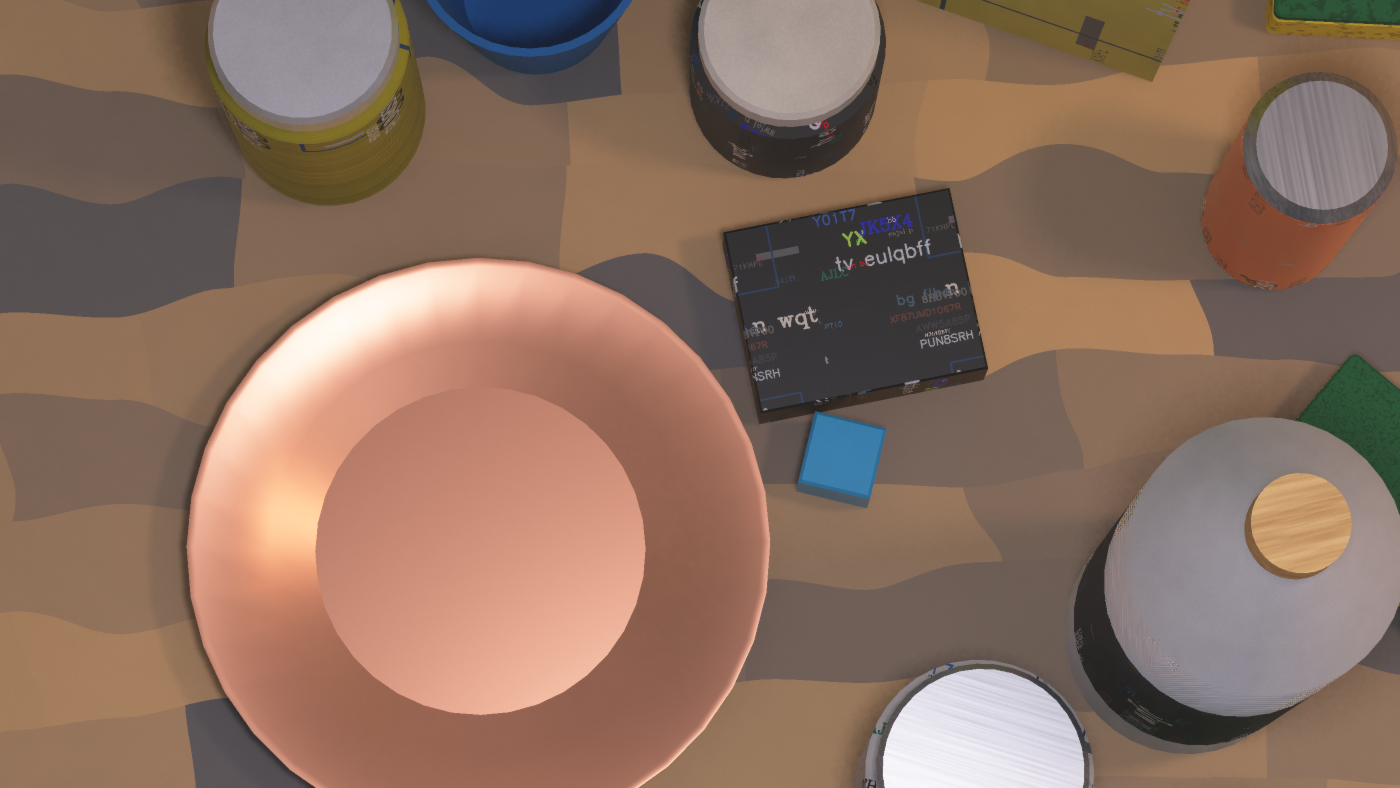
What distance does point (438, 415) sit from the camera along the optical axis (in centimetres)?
167.4

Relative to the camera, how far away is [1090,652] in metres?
1.590

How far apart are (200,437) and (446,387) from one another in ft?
0.302

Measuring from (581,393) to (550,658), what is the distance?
0.320 feet

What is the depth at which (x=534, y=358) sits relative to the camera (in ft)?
5.487

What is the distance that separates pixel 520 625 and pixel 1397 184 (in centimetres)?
36.3

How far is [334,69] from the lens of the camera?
1561mm

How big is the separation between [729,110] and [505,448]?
0.155 metres

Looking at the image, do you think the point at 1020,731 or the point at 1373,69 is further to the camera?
the point at 1373,69

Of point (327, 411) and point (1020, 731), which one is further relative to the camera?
point (327, 411)

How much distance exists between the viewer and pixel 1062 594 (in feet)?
5.476

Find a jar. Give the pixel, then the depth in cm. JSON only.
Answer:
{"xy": [318, 93], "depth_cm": 156.0}

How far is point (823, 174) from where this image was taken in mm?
1693

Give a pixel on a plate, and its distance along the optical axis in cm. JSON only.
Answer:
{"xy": [478, 536], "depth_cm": 166.7}

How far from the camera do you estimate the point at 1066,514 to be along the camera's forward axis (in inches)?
65.89

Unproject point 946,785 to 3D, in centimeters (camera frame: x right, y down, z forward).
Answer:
(8.2, 13.0, 152.1)

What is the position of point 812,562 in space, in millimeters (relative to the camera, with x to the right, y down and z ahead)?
(41, 62, 1670)

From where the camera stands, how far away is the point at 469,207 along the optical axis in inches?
66.54
